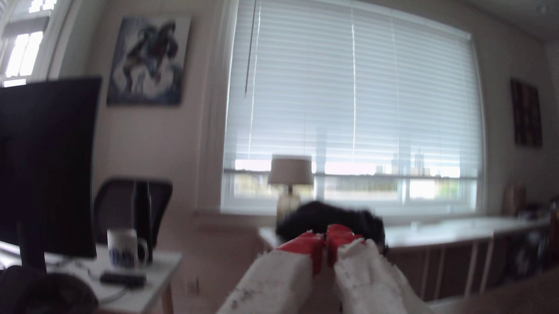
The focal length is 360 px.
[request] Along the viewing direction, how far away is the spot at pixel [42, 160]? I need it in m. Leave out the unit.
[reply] 0.453
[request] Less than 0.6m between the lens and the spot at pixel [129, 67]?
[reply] no
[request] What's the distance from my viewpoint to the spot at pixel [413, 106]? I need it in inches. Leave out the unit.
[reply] 62.7
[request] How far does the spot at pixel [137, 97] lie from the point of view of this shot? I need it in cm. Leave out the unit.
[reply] 131.9
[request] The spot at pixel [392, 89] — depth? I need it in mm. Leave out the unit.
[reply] 1579
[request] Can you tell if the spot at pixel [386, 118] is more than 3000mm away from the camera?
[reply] no
